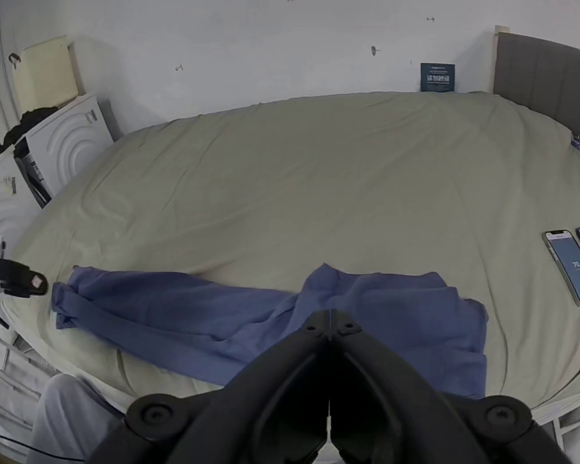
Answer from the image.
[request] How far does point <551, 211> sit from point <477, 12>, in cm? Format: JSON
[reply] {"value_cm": 104.8}
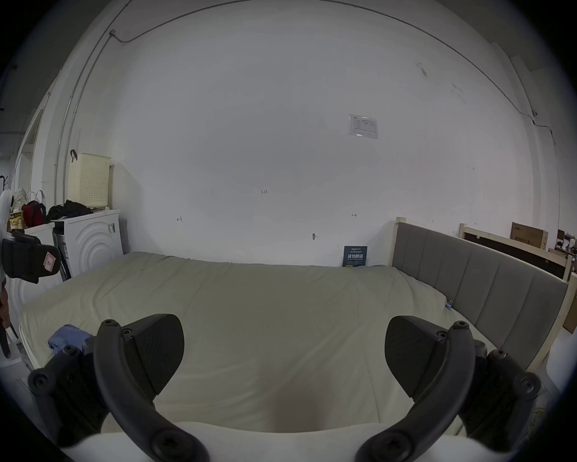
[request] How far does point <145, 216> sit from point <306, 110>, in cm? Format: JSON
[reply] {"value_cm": 146.7}
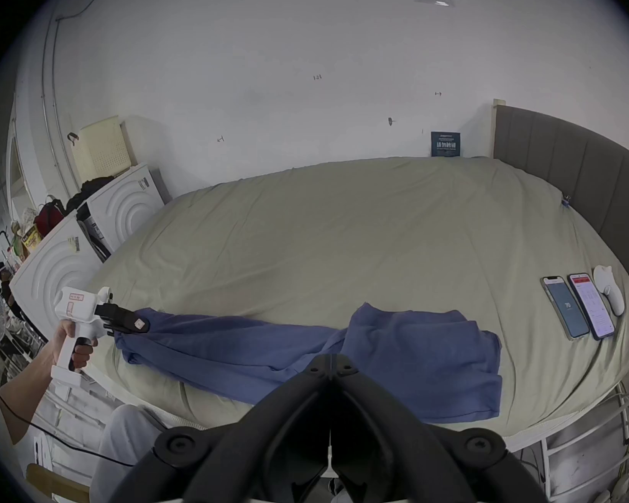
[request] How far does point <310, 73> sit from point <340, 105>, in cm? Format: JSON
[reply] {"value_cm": 23.7}
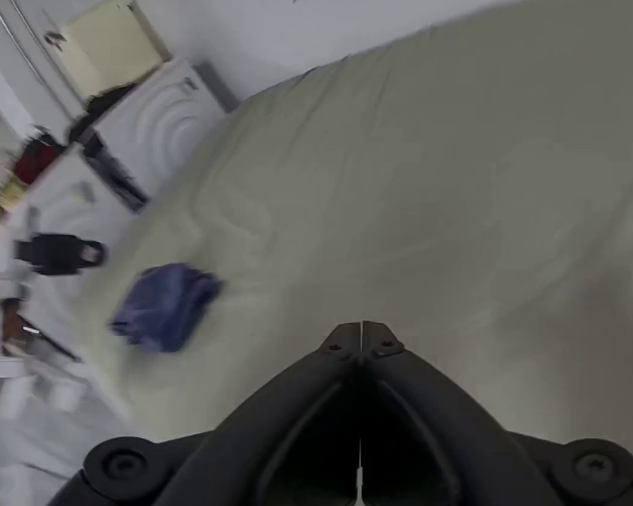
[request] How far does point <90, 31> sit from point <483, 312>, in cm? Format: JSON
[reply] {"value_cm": 177.9}
